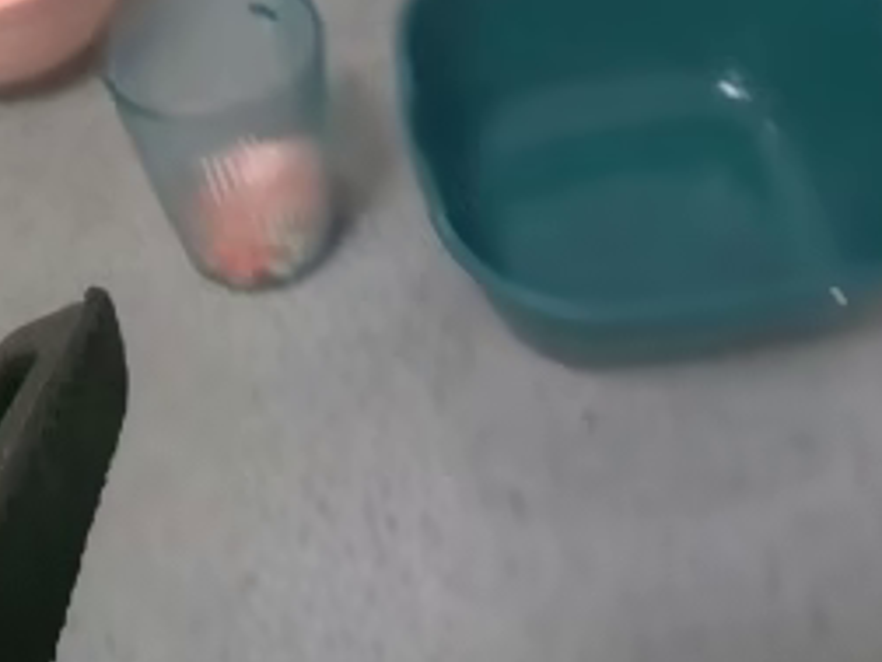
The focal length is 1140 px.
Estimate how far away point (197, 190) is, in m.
0.444
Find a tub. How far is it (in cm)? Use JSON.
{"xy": [680, 134], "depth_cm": 53.8}
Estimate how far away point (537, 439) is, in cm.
45.9
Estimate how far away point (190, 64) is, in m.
0.451
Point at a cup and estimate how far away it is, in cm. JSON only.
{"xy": [218, 117], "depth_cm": 41.2}
